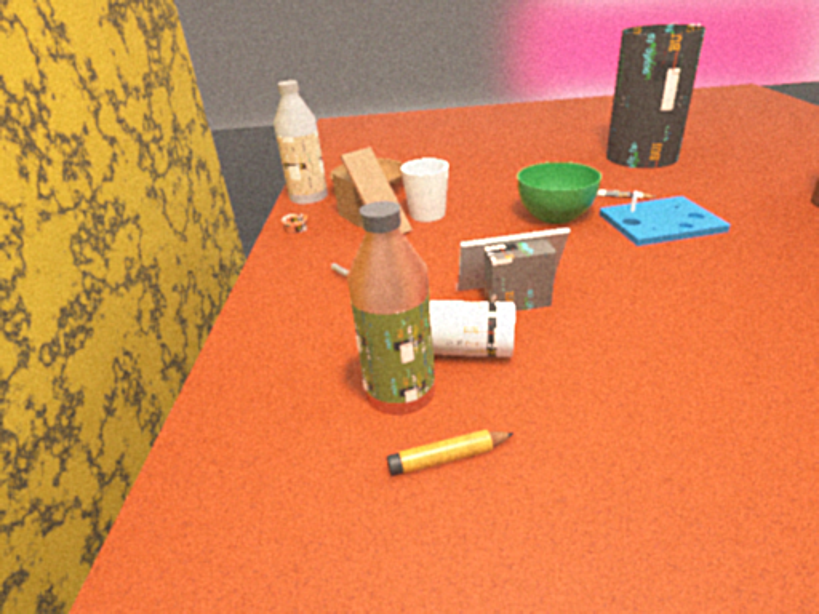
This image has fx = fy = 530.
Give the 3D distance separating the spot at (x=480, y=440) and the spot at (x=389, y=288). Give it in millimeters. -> 140 millimetres
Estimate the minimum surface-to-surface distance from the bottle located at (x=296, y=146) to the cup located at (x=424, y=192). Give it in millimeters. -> 167 millimetres
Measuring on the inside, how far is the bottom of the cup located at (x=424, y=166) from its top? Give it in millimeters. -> 71 millimetres
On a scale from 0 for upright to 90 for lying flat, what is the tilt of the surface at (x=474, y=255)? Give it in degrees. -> 21 degrees
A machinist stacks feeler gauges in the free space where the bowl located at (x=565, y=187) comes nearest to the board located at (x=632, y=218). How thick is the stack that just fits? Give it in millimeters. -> 18 millimetres
